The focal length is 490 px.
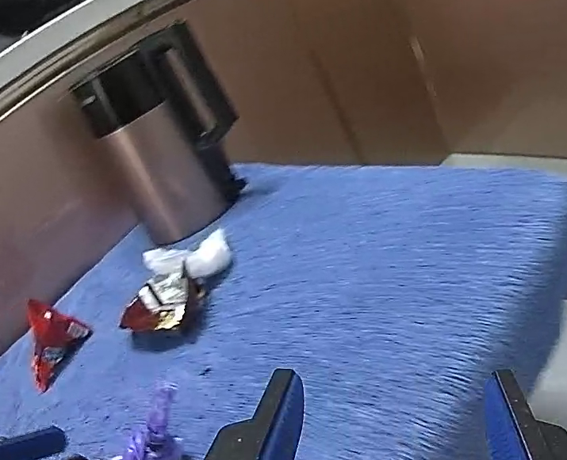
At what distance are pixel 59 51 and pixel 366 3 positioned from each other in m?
0.67

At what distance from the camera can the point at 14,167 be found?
63.7cm

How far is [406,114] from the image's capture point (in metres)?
1.13

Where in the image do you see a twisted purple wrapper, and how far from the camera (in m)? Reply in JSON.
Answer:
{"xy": [145, 447], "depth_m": 0.287}

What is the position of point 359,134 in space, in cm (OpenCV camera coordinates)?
(16.2, -20.9, 105.1)

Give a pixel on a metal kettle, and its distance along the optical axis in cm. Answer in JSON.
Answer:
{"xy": [169, 162], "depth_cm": 57.8}

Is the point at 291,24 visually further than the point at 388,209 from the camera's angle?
Yes

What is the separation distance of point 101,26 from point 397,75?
0.69 meters

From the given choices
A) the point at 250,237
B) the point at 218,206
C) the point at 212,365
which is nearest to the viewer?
the point at 212,365

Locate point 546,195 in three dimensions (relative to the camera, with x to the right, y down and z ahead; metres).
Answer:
(0.204, -0.030, 0.343)

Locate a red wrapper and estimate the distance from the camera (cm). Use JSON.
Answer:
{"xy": [54, 336], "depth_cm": 49.1}

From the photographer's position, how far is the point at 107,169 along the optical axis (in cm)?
72.8

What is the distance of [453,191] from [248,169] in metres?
0.36

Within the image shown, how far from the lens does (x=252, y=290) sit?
434 millimetres

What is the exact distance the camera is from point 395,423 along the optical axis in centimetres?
24.7

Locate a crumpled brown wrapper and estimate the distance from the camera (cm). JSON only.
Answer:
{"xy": [165, 309], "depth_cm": 43.6}

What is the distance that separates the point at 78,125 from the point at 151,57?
0.743 ft

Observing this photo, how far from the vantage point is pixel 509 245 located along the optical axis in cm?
31.9

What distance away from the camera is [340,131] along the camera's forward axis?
101.6 centimetres

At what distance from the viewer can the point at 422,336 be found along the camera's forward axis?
0.29m

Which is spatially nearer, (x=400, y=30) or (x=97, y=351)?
(x=97, y=351)
